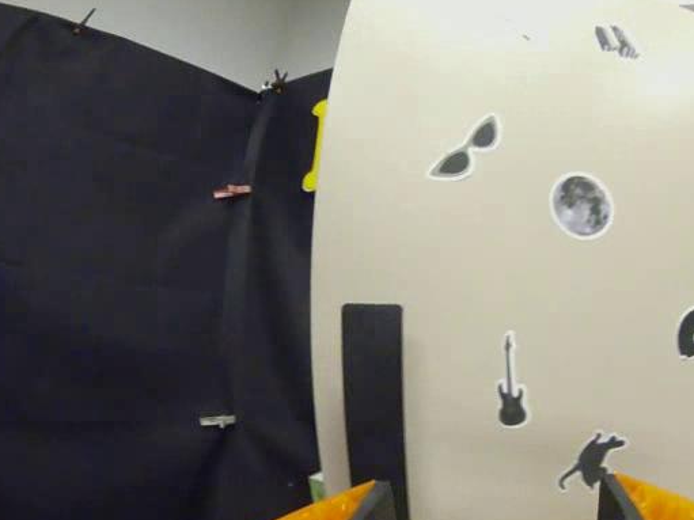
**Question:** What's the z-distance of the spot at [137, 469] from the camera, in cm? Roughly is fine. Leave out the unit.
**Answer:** 98

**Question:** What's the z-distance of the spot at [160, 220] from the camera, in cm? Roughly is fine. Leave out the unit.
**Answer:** 118

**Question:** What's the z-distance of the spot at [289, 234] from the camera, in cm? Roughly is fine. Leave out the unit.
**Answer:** 124

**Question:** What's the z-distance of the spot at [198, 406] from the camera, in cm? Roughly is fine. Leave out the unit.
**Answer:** 116

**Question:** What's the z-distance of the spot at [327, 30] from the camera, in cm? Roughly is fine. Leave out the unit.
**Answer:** 147

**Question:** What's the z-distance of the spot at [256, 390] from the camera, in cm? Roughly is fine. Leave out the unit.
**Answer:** 122

